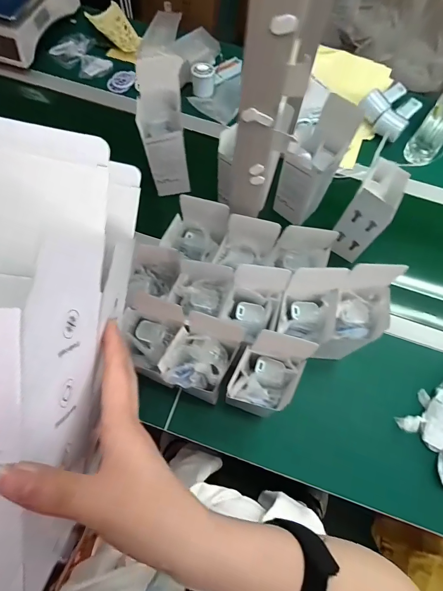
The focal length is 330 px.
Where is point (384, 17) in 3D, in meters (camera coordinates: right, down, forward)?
(0.676, -1.152, 1.362)

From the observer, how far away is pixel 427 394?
593mm

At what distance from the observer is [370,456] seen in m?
0.654

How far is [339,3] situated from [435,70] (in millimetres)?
465

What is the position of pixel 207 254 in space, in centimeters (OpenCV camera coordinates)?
(-2.1, -5.9, 47.4)

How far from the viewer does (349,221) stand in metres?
0.594

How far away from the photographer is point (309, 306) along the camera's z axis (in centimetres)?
47.7

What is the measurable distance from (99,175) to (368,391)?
2.227 ft

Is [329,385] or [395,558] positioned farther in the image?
[395,558]

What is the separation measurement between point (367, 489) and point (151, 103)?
82.7 centimetres

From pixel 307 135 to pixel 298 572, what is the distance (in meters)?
0.587

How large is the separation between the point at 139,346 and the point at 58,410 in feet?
0.904

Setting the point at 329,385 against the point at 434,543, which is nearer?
the point at 329,385

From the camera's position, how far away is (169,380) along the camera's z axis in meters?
0.427

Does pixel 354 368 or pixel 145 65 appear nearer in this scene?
pixel 145 65

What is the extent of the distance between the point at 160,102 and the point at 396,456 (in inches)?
30.81

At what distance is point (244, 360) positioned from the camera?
422mm

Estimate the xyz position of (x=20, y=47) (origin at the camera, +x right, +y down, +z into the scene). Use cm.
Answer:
(-48.0, -59.3, 78.6)

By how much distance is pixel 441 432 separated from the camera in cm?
55.1

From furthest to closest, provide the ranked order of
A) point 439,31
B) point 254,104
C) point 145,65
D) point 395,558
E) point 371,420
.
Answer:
point 439,31 → point 395,558 → point 371,420 → point 145,65 → point 254,104

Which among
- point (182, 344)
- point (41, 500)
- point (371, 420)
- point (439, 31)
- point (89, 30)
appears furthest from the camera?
point (439, 31)

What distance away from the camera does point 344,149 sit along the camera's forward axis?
21.96 inches

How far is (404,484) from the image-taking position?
1.984 ft
